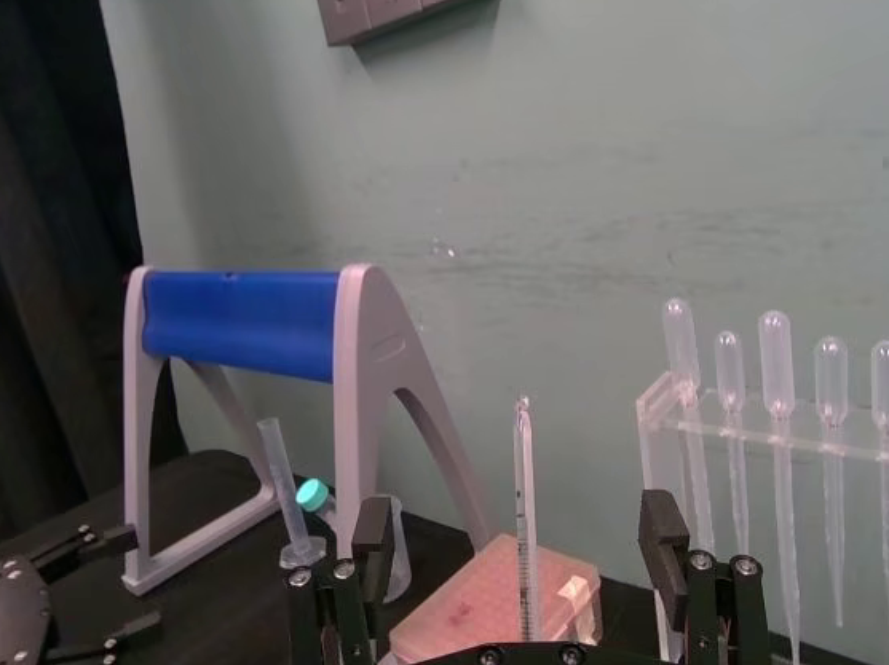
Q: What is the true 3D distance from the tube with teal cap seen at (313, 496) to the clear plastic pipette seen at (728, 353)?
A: Approx. 308 millimeters.
